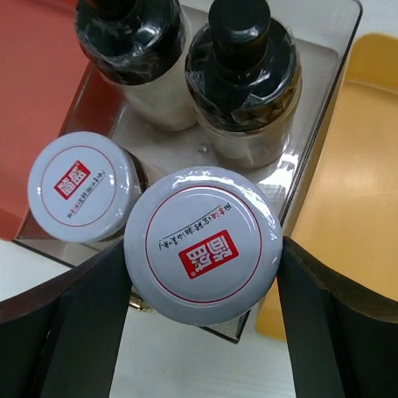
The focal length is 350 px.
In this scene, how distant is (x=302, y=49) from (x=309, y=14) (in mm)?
30

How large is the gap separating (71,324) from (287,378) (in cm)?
21.8

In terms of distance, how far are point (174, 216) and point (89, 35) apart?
0.114m

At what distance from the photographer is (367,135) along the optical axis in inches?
10.11

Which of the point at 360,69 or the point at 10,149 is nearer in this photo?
the point at 360,69

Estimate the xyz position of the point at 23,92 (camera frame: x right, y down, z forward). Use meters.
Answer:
(-0.157, -0.095, 0.315)

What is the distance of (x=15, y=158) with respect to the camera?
0.309m

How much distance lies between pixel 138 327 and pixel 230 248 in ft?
0.591

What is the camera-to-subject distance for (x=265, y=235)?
0.420ft

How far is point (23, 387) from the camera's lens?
0.224 ft

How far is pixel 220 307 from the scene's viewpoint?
0.129 m

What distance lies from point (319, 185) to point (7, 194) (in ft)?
0.859

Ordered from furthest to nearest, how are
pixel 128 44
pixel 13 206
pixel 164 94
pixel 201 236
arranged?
pixel 13 206 → pixel 164 94 → pixel 128 44 → pixel 201 236

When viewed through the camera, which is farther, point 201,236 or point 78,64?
point 78,64

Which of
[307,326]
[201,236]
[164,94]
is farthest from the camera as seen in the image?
[164,94]

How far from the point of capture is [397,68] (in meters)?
0.230

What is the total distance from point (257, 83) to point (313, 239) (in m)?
0.141

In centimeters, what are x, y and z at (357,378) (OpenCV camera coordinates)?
(3.0, 3.4, 6.3)

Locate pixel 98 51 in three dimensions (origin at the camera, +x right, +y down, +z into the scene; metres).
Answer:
(-0.051, -0.076, 0.180)

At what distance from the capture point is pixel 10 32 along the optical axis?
0.324 meters

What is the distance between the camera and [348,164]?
0.845 ft

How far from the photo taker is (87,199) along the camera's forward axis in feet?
0.626

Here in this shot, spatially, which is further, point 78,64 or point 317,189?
point 78,64
